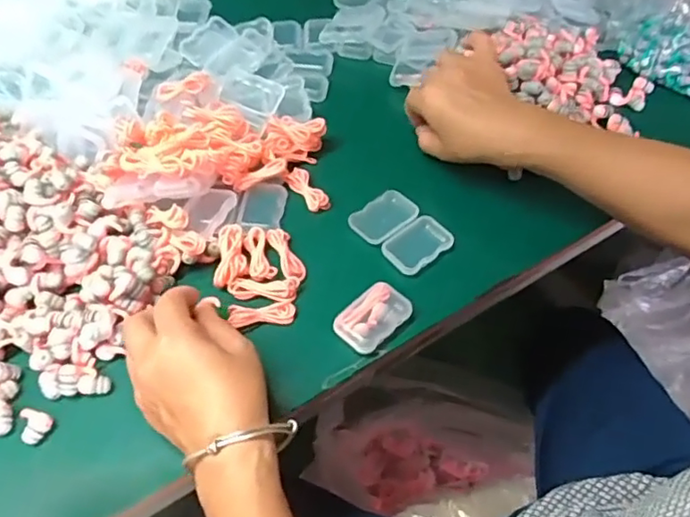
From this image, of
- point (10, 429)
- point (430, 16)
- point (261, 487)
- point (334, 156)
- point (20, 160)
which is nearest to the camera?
point (261, 487)

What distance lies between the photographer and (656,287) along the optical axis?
0.872 metres

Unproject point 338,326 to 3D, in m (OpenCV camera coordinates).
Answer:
(-0.004, 0.049, 0.421)

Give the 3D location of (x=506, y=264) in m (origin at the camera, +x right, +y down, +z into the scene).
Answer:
(0.137, 0.005, 0.493)

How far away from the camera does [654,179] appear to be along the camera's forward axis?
42.5 cm

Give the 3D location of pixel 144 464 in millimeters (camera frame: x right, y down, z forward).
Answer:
(-125, 129, 369)

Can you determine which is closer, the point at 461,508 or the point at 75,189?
the point at 75,189

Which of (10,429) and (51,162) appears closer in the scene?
(10,429)

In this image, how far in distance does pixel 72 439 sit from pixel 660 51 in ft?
2.128

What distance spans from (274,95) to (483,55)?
193 mm

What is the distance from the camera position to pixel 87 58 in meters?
0.550

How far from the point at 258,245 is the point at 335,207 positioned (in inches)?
3.15

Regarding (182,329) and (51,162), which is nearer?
(182,329)

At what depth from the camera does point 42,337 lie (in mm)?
412

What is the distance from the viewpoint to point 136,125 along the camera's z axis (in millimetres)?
504

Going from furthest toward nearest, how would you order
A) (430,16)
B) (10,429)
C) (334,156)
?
1. (430,16)
2. (334,156)
3. (10,429)

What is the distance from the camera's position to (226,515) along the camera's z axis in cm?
32.1

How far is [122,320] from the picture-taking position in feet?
1.364

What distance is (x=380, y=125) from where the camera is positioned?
1.961ft

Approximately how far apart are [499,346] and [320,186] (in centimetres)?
36.2

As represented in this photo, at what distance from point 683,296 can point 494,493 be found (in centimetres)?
52.7

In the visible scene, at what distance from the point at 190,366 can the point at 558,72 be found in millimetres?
445

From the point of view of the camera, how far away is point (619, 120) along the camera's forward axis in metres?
0.567
